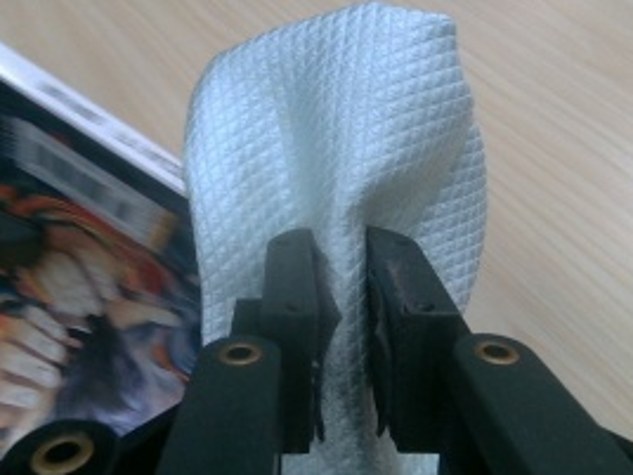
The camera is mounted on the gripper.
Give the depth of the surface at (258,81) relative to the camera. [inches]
4.0 in
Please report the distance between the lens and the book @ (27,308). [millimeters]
174 mm
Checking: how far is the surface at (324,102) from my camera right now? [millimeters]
97 mm
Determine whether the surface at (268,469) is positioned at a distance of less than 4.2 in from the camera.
yep
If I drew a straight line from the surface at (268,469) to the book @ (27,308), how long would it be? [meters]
0.157 m
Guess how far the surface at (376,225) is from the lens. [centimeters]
10.2 cm
